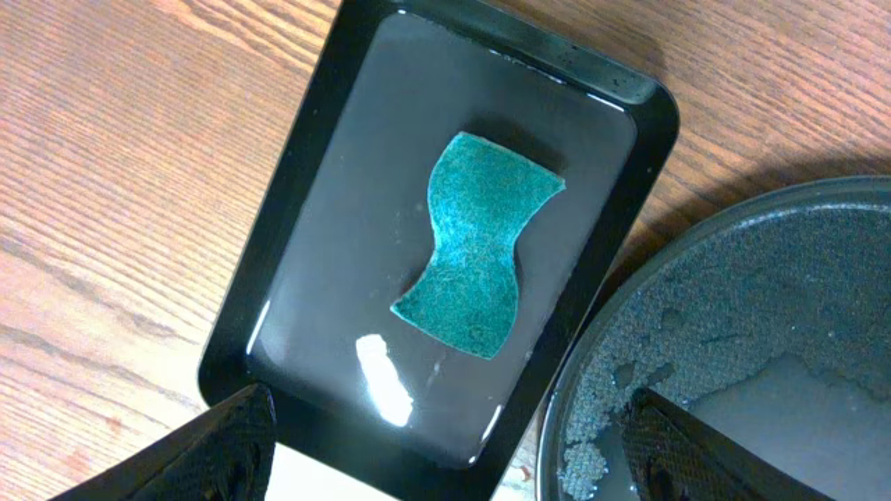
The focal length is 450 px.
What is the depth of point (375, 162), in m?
0.281
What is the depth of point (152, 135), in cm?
28.8
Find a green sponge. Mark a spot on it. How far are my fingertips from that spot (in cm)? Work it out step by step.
Where the fingertips would meet: at (444, 411), depth ≈ 9.5 cm
Green sponge: at (490, 189), depth ≈ 24.9 cm
Ahead = object depth − fingertip depth = 24.9 − 9.5 = 15.4 cm
Right of the fingertips ≈ 2.4 cm
Down from the fingertips ≈ -6.7 cm
Total distance = √(ahead² + right² + down²) = √(15.4² + 2.4² + (-6.7)²) = 17.0 cm
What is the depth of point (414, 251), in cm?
28.5
